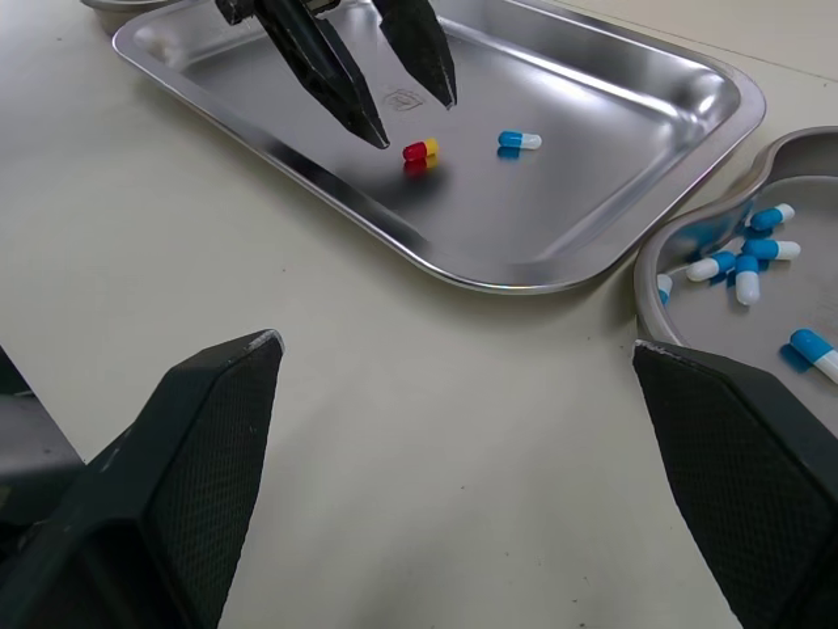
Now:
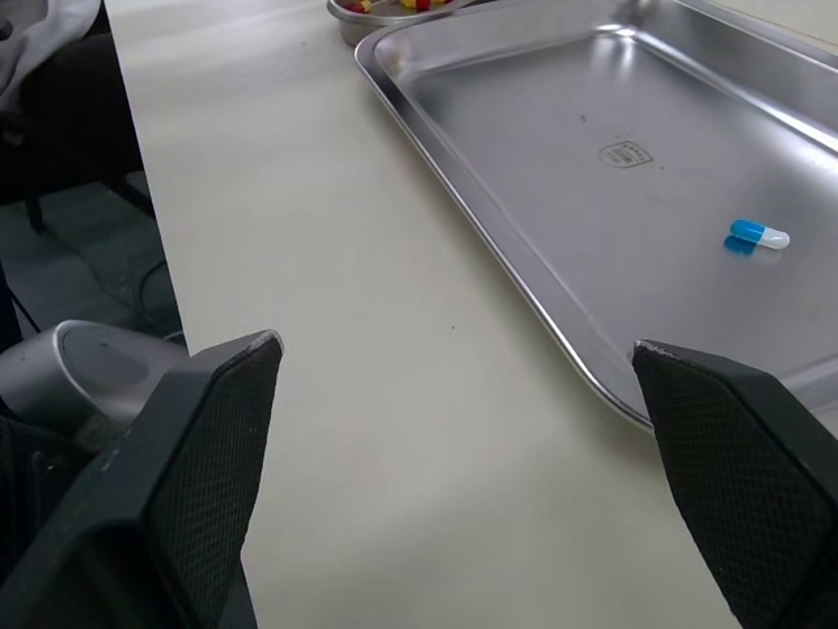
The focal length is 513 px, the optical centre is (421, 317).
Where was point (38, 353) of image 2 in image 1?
out of view
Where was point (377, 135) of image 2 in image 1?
[163, 123]
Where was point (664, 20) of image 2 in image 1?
out of view
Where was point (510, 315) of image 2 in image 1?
[338, 247]
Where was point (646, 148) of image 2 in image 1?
[417, 92]
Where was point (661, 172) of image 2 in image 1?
[434, 108]
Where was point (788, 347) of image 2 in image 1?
[558, 216]
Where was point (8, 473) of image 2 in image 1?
out of view
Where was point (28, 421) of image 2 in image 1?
out of view
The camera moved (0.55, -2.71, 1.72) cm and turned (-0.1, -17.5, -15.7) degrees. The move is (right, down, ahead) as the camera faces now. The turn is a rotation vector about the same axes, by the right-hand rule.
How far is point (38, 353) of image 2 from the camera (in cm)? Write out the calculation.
Same point in image 1: out of view, so can't triangulate
Estimated depth ≈ 33.0 cm
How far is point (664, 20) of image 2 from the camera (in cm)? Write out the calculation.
Same point in image 1: out of view, so can't triangulate
Estimated depth ≈ 31.1 cm
